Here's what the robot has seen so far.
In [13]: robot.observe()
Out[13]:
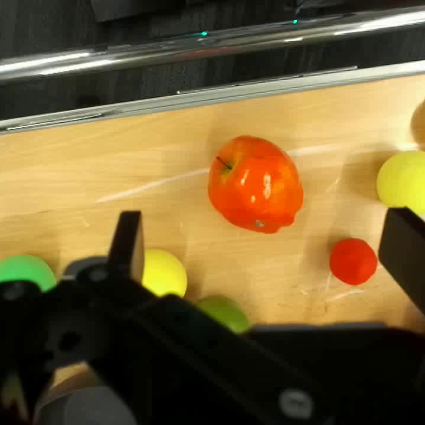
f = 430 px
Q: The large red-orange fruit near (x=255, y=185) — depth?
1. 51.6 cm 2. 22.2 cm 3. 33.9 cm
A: 3
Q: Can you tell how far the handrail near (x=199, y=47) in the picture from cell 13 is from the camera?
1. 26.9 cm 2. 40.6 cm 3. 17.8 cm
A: 2
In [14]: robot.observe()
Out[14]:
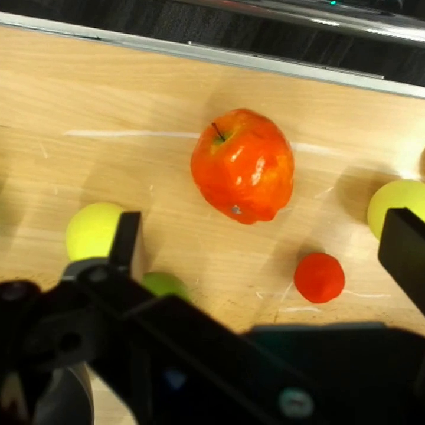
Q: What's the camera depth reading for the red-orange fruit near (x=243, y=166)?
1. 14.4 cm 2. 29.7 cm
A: 2
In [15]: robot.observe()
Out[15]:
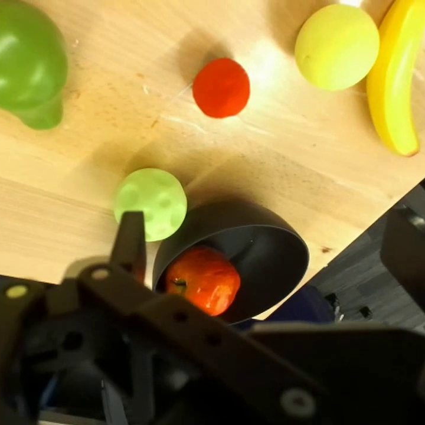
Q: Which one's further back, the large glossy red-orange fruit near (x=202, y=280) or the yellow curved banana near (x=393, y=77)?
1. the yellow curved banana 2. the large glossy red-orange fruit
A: 2
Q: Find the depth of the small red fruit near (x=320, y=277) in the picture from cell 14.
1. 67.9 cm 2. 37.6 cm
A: 2
